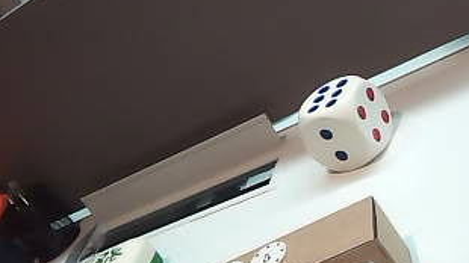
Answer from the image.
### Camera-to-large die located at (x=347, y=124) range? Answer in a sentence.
The large die located at (x=347, y=124) is at a depth of 74.8 cm.

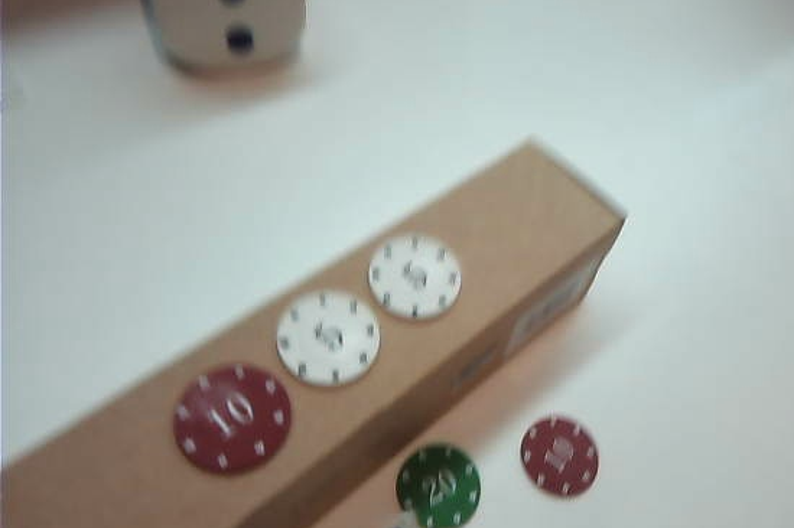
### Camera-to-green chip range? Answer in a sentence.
The green chip is at a depth of 29.8 cm.

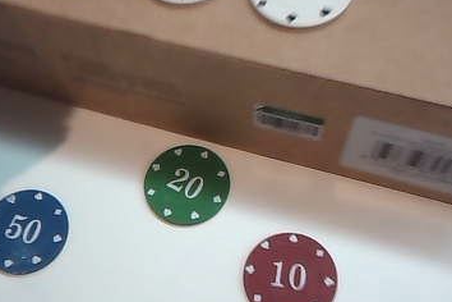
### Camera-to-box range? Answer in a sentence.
The box is at a depth of 19.3 cm.

